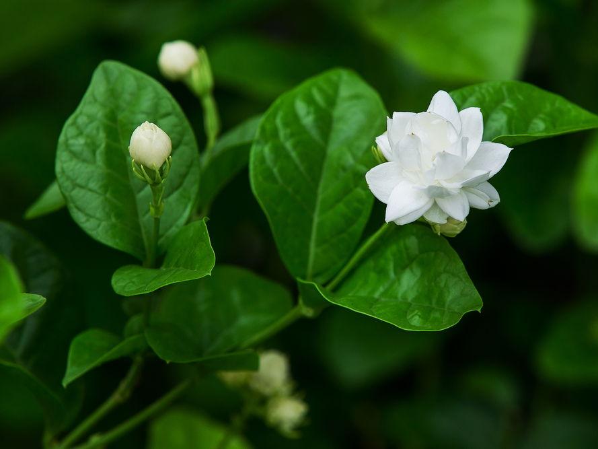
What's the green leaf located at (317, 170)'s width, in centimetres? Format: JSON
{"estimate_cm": 3.3}
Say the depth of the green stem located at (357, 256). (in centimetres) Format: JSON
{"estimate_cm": 31.6}
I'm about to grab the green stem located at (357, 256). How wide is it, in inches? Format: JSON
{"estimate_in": 0.1}
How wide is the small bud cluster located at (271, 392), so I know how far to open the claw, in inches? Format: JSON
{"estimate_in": 0.7}
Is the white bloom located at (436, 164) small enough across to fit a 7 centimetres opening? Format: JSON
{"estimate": true}
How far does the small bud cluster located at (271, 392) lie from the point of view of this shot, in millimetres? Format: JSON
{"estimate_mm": 398}
